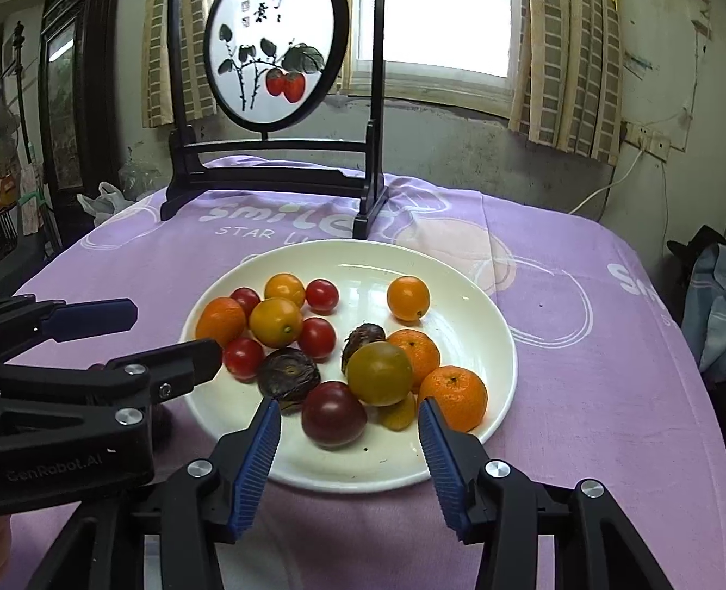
Out of the dark purple tomato near column 333, row 414 and the point at column 239, row 207, the one further from the camera is the point at column 239, row 207.
Of the point at column 359, row 182 and the white plate near column 478, row 307, the camera is closer to the white plate near column 478, row 307.
Of the point at column 337, row 556 and the point at column 552, row 97, the one nearer the lens is the point at column 337, row 556.
The point at column 218, row 239 sits 400 millimeters from the camera.
The point at column 498, row 379 is at a depth of 222 millimeters.
The range from the camera to the point at column 165, row 428 is 191 millimeters.
